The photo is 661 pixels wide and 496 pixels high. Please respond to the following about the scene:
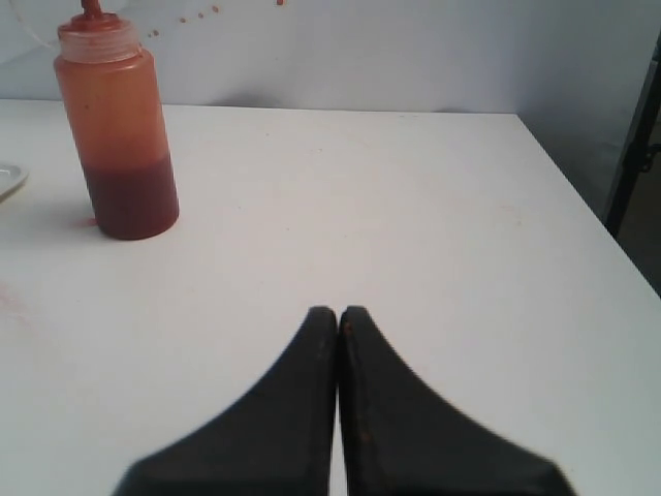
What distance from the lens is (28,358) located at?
13.08 inches

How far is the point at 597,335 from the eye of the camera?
1.199ft

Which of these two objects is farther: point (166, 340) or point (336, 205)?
point (336, 205)

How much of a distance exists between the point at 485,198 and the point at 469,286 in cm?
14.7

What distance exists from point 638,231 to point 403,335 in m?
0.70

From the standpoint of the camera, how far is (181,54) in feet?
2.21

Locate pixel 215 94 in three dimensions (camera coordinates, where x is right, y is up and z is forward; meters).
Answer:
(-0.159, 0.183, 0.705)

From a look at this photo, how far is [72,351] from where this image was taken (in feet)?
1.11

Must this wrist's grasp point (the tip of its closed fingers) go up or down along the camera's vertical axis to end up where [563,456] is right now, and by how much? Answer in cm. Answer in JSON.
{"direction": "down", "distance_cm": 9.4}

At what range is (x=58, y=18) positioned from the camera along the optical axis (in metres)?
0.64

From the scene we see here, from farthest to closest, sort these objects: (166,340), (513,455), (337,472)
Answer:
(166,340) > (337,472) > (513,455)

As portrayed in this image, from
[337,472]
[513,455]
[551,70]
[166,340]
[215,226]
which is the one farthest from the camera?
[551,70]

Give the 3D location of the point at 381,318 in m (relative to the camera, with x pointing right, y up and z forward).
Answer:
(0.037, -0.067, 0.371)

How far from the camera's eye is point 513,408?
0.31m

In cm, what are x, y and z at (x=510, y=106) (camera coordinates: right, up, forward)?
(24.8, 16.5, 70.3)

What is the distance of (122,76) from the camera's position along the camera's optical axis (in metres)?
0.37

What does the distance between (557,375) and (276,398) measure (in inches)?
12.16

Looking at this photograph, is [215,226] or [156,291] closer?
[156,291]

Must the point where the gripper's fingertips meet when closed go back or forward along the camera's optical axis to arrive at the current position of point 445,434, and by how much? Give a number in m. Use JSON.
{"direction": "back", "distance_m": 0.056}

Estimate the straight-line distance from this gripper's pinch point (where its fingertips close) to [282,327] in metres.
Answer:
0.25

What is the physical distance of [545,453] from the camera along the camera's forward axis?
288 mm

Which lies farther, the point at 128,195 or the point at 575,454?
the point at 128,195

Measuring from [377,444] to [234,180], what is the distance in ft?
1.62

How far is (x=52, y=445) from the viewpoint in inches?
11.12

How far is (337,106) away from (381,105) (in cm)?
6.2

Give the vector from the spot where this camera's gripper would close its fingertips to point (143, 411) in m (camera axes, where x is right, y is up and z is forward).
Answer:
(-0.112, -0.075, 0.182)

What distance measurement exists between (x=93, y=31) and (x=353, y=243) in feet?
0.84
